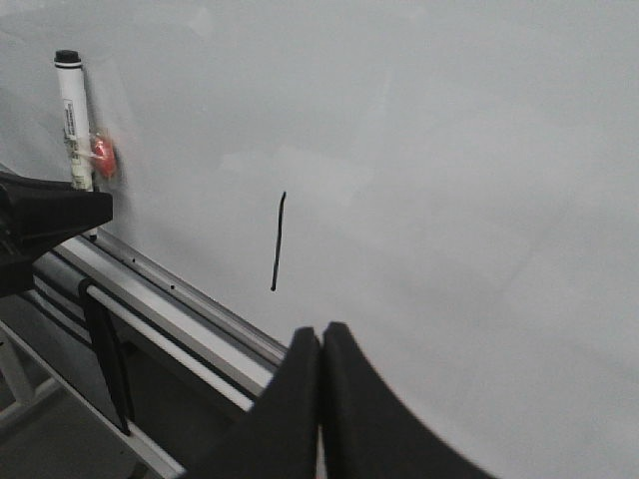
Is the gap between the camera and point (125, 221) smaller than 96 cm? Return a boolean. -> True
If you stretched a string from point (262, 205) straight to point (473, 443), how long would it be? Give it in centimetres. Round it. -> Roughly 18 cm.
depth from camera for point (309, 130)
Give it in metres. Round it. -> It's about 0.24 m away.
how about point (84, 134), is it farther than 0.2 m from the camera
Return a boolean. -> True
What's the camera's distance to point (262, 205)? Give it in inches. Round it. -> 11 in.
